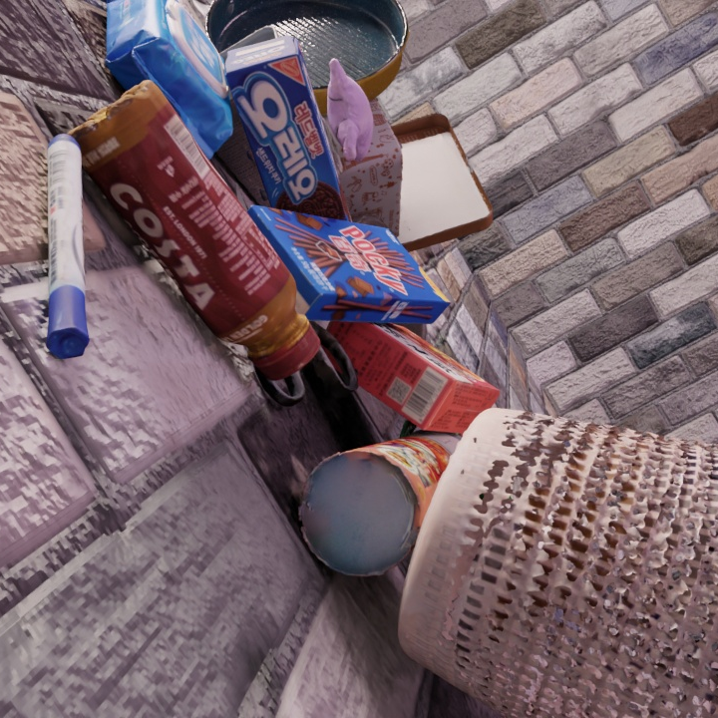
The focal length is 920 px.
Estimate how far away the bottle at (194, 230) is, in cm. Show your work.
Edge pixels: (102, 107), (293, 375)
Real span parallel to the image plane ≈ 18.3 cm
Span in pixels = sqrt((293 - 102)^2 + (375 - 107)^2) = 329 px
Distance from the camera = focal length * real span / span in pixels = 920 * 18.3 / 329 = 51.2 cm
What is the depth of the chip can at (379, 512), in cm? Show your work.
Edge pixels: (311, 551), (458, 437)
Real span parallel to the image plane ≈ 12.0 cm
Span in pixels = sqrt((458 - 311)^2 + (551 - 437)^2) = 186 px
Distance from the camera = focal length * real span / span in pixels = 920 * 12.0 / 186 = 59.4 cm
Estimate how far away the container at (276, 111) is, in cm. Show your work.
Edge pixels: (261, 29), (326, 217)
Real span parallel to the image plane ≈ 16.7 cm
Span in pixels = sqrt((326 - 261)^2 + (217 - 29)^2) = 199 px
Distance from the camera = focal length * real span / span in pixels = 920 * 16.7 / 199 = 77.2 cm
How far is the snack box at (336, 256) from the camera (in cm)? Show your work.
Edge pixels: (249, 208), (448, 305)
Real span parallel to the image plane ≈ 15.6 cm
Span in pixels = sqrt((448 - 249)^2 + (305 - 208)^2) = 221 px
Distance from the camera = focal length * real span / span in pixels = 920 * 15.6 / 221 = 64.9 cm
